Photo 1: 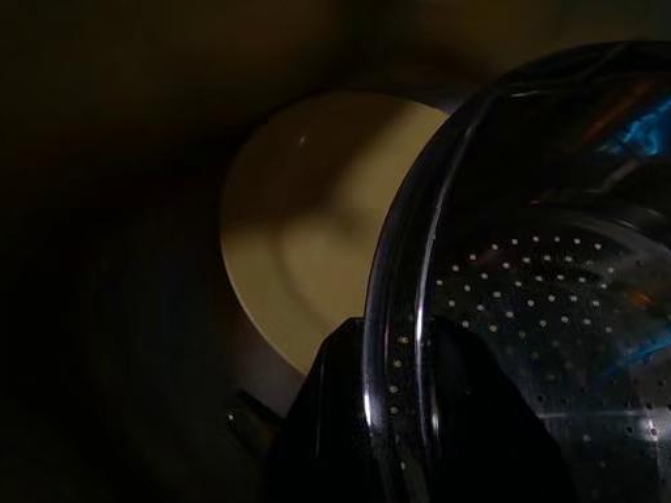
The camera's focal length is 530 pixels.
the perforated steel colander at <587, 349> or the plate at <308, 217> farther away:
the plate
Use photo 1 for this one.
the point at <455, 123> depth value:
10 centimeters
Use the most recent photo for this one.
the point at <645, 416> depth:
17 centimeters
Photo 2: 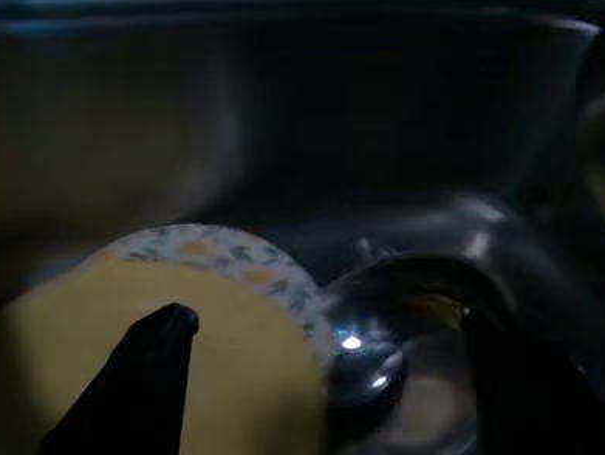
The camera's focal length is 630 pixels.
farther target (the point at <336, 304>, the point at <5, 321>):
the point at <336, 304>
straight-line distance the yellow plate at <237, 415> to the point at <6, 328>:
14 centimeters
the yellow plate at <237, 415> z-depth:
36 centimeters
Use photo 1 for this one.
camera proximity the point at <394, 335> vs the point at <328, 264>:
the point at <394, 335>
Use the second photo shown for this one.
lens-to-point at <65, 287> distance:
38 centimeters
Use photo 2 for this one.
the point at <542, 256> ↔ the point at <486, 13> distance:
20 centimeters
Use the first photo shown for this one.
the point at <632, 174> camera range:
16 centimeters
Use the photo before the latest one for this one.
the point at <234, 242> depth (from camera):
28 centimeters
